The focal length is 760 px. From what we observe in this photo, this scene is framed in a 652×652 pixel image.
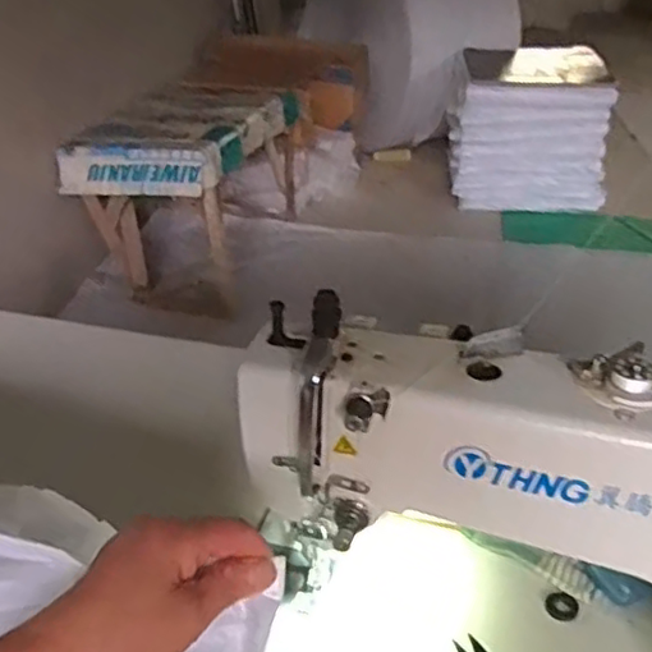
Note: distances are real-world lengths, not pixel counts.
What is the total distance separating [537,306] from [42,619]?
8.113 ft

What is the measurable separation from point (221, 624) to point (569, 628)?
0.296 m

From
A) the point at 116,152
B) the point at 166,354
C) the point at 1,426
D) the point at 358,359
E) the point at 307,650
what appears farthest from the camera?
the point at 116,152

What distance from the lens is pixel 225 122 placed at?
2552 mm

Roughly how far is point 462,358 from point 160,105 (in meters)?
2.379

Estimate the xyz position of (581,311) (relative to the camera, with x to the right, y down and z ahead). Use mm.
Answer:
(860, -47, 2640)

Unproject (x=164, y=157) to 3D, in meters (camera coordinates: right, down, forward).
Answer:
(-0.477, -0.494, 2.251)

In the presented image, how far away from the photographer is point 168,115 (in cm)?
262.7

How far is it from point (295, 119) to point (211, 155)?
0.718 metres

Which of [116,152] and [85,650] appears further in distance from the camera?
[116,152]

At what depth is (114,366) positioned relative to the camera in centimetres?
97.6

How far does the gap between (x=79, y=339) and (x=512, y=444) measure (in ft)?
2.186

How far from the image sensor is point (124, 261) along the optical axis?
260.6 centimetres

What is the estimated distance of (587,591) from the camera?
1.968ft

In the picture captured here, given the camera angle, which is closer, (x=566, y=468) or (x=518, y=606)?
(x=566, y=468)

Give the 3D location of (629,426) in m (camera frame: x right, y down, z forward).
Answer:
(0.170, 0.057, 0.436)

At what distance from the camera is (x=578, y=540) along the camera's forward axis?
1.517ft

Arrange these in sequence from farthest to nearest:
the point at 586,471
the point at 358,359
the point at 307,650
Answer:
the point at 307,650 → the point at 358,359 → the point at 586,471

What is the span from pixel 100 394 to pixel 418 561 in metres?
0.501

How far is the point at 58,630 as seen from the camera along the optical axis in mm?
346

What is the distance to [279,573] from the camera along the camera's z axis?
1.366 feet

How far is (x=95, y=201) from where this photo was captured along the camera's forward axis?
2.426 meters

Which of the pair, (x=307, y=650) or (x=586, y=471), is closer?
(x=586, y=471)
